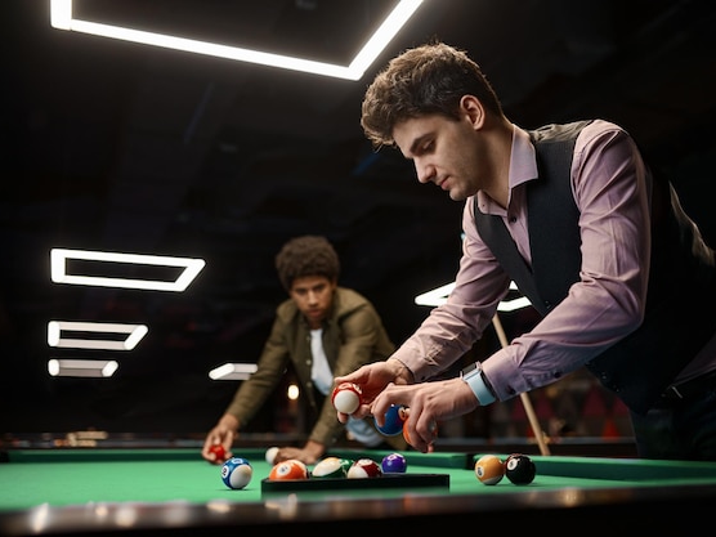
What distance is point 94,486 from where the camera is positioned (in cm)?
178

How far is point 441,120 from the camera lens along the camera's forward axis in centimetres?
174

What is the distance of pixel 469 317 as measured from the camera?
200cm

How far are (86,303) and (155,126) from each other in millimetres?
6840

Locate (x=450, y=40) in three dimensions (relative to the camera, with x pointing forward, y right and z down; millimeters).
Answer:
(4791, 611, -1511)

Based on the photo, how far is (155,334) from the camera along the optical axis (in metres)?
15.2

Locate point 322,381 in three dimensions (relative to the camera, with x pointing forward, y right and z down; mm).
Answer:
(4012, -196, 627)

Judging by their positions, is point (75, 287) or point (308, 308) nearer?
point (308, 308)

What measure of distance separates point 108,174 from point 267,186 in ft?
5.45

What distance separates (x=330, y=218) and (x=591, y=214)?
656 cm

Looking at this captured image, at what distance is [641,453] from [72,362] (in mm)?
13145

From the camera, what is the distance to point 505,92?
5.01m

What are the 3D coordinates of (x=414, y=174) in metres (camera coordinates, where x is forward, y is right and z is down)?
(6.67, 0.52, -0.87)

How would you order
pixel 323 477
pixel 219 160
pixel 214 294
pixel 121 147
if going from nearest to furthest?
pixel 323 477 → pixel 121 147 → pixel 219 160 → pixel 214 294

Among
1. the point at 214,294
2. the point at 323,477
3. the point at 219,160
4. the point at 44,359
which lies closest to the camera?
the point at 323,477

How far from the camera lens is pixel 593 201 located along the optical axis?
4.79ft

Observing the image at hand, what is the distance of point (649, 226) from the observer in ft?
4.69

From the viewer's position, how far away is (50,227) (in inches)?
334

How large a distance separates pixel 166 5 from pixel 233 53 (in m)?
0.97

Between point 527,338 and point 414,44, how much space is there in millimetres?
3304

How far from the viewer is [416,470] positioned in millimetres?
2329

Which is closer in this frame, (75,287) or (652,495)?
(652,495)

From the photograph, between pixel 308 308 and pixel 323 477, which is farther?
pixel 308 308
